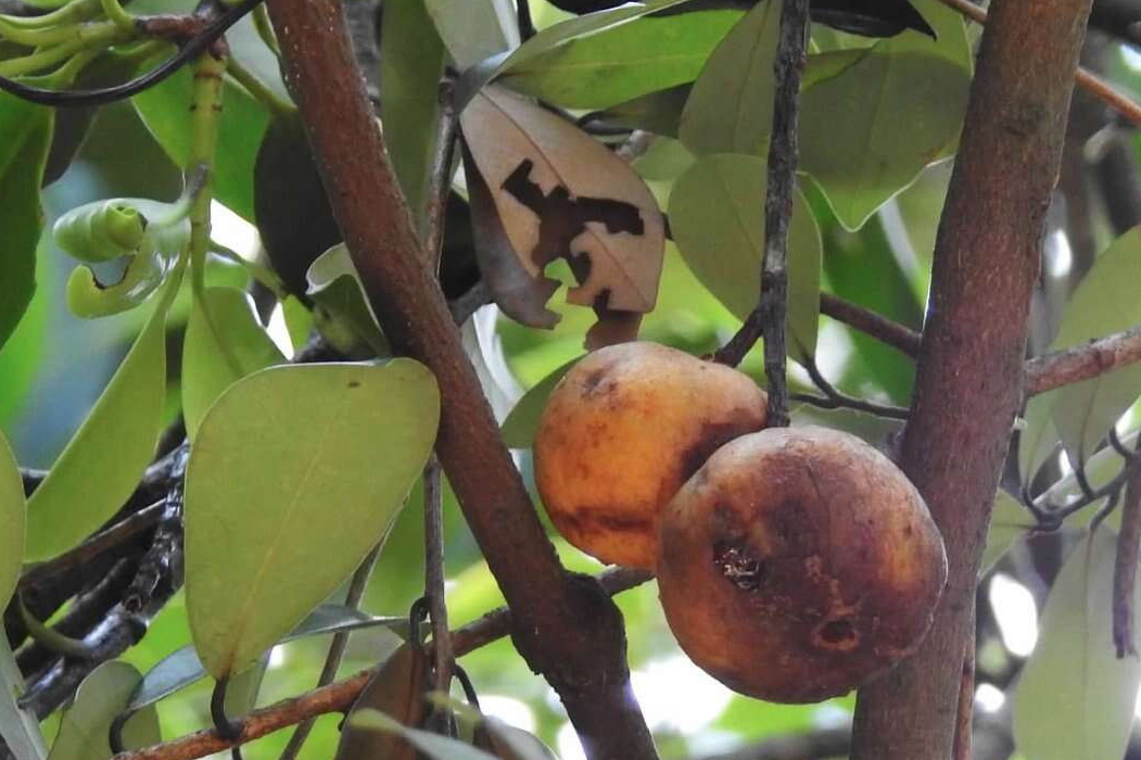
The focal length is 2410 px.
straight-line distance the thin twig located at (872, 323) to the brown ripe fruit located at (799, 566): 103 millimeters.
straight-line distance the leaf with brown spots located at (559, 215) to pixel (30, 355): 199 millimeters.
straight-line distance pixel (628, 201) to pixel (418, 339): 85 millimeters.
the brown ripe fruit located at (799, 566) or the leaf with brown spots located at (559, 215) nearer camera: The brown ripe fruit.
the thin twig located at (872, 323) depth from viewpoint: 463 millimeters.
